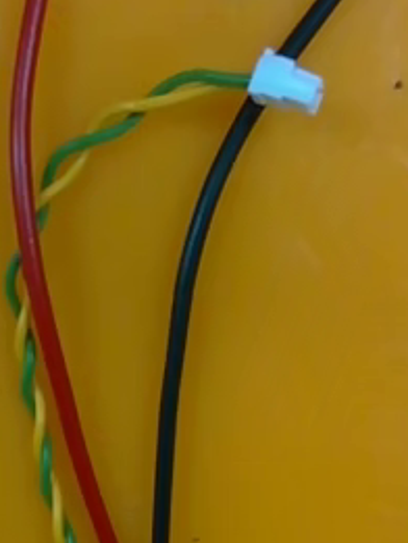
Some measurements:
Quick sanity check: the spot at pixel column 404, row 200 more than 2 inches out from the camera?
yes
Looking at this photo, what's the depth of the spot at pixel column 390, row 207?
approx. 3.4 inches
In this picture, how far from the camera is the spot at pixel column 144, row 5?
approx. 3.3 inches
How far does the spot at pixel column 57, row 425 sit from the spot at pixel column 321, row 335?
approx. 1.2 inches
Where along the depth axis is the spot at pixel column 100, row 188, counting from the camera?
approx. 3.3 inches
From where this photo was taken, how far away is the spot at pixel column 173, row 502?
approx. 3.5 inches
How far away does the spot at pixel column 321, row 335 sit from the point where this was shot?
approx. 3.4 inches
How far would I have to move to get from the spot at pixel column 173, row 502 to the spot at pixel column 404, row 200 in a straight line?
approx. 1.6 inches
